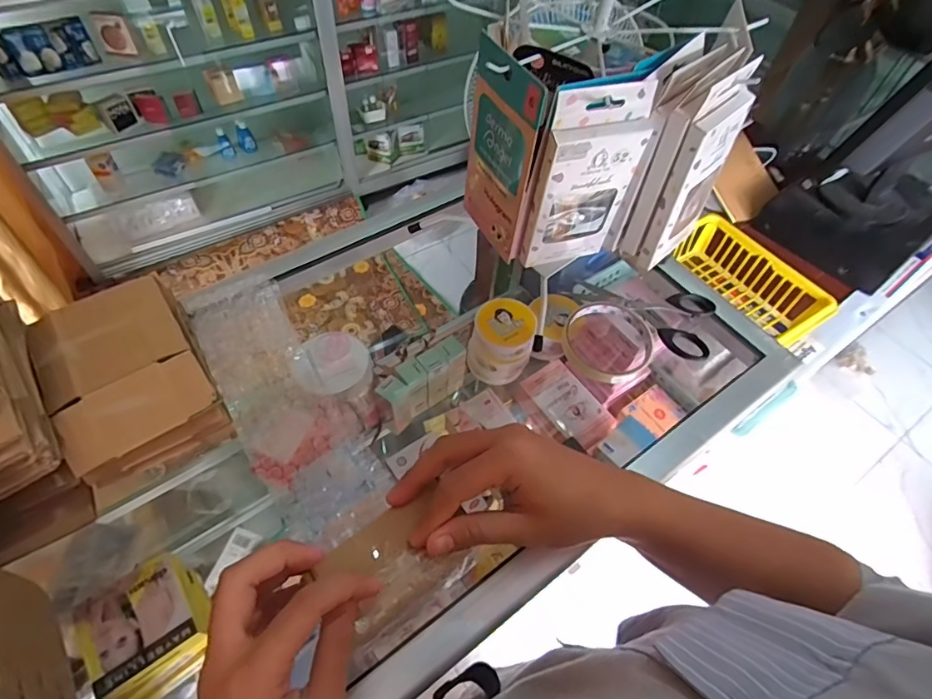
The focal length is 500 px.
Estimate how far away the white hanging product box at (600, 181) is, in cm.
35.4
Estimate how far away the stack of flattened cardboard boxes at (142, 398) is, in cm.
38.7
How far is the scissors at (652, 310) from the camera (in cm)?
50.4
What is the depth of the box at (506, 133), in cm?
36.3
